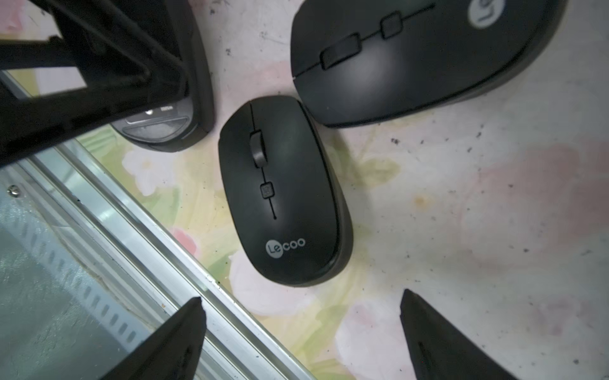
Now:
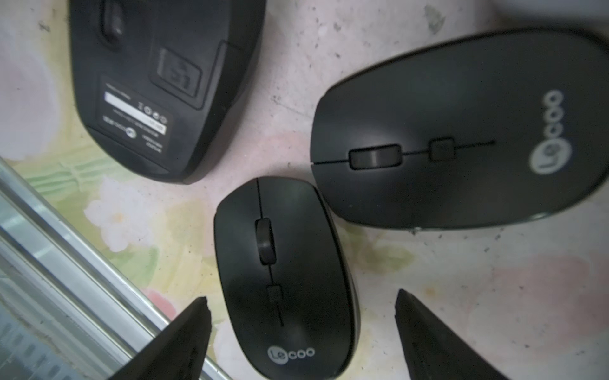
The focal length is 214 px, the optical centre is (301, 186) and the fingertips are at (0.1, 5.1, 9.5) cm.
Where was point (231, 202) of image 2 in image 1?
[230, 124]
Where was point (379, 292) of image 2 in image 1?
[370, 207]
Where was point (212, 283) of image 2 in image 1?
[224, 216]
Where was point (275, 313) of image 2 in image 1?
[268, 208]
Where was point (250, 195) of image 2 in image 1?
[245, 114]
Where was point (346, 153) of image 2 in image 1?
[318, 56]
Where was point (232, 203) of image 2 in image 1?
[230, 124]
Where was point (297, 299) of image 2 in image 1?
[286, 194]
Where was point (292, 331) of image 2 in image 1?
[284, 223]
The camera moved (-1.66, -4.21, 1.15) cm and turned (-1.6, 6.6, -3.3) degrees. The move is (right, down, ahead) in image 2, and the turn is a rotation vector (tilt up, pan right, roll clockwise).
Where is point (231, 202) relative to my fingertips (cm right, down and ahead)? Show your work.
In image 1: (230, 124)
Lens distortion: small
With the camera's turn undone = (230, 124) rotated by (1.6, -6.6, 3.3) degrees = (205, 109)
Parallax in y = 109 - 202 = -93 px
Pixels from centre = 109 - 186 = -77 px
Depth = (focal length * move down - pixels from centre * move ahead) / parallax = (214 * (-4.21) - (-77) * 1.15) / (-93) = (-900.94 - (-88.55)) / (-93) = -812.39 / (-93) = 8.7 cm
Right of the camera = (x - centre x) * depth / focal length = (231 - 301) * 8.7 / 214 = -2.8 cm
Down from the camera = (y - centre y) * depth / focal length = (202 - 186) * 8.7 / 214 = 0.7 cm
Offset = (right, down, depth) - fingertips = (-2.8, 0.7, 8.7) - (0.1, 5.1, 9.5) = (-2.9, -4.4, -0.8) cm
Is that point where the fingertips would close? no
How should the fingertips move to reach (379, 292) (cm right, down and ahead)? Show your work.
In image 1: (370, 207)
Lens distortion: small
With the camera's turn undone = (370, 207) rotated by (1.6, -6.6, 3.3) degrees = (342, 204)
Parallax in y = 204 - 292 = -88 px
Pixels from centre = 204 - 186 = 18 px
Depth = (focal length * move down - pixels from centre * move ahead) / parallax = (214 * (-4.21) - 18 * 1.15) / (-88) = (-900.94 - 20.7) / (-88) = -921.64 / (-88) = 10.5 cm
Right of the camera ~ 3.8 cm
Down from the camera ~ 4.9 cm
Offset = (right, down, depth) - fingertips = (3.8, 4.9, 10.5) - (0.1, 5.1, 9.5) = (3.7, -0.2, 1.0) cm
Is that point where the fingertips would close? maybe
